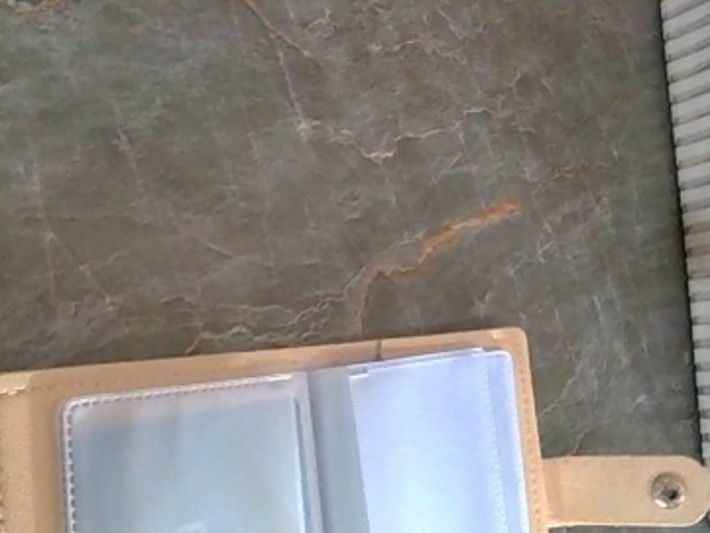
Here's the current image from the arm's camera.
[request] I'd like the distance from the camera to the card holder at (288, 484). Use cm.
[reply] 16
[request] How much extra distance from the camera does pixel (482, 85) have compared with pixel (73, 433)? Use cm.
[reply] 12
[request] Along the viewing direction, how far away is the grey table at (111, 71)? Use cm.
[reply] 16
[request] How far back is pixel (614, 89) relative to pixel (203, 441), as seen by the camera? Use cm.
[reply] 16
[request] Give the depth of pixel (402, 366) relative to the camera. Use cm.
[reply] 19
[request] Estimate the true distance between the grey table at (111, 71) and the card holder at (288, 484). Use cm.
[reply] 10
